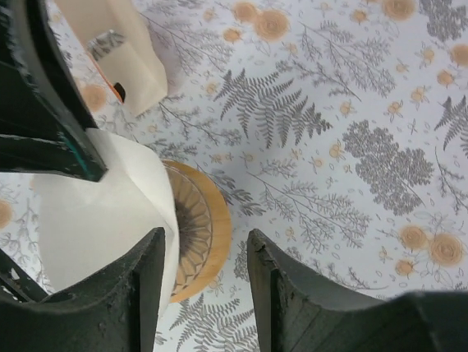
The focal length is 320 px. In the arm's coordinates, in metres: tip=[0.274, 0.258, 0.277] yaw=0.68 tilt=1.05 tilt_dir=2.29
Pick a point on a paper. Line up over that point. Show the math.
Paper: pixel (91, 221)
Spot straight below the gripper: (214, 243)
Offset right in the image ≈ -0.077 m
Offset up in the image ≈ 0.012 m
Image right, in the arm's axes = (cos(yaw), sin(yaw)) = (cos(0.68), sin(0.68)) = (0.778, 0.629)
Image up, in the arm's axes = (-sin(yaw), cos(yaw)) = (-0.629, 0.778)
Move = offset right * image right + offset up * image up = -0.077 * (0.778, 0.629) + 0.012 * (-0.629, 0.778) = (-0.067, -0.039) m
New position = tip + move = (0.274, 0.258) + (-0.067, -0.039) = (0.207, 0.219) m
Distance to move = sqrt((-0.067)^2 + (-0.039)^2) = 0.078 m
Lined up before moving (within 0.02 m)? 0.078 >= 0.02, so no
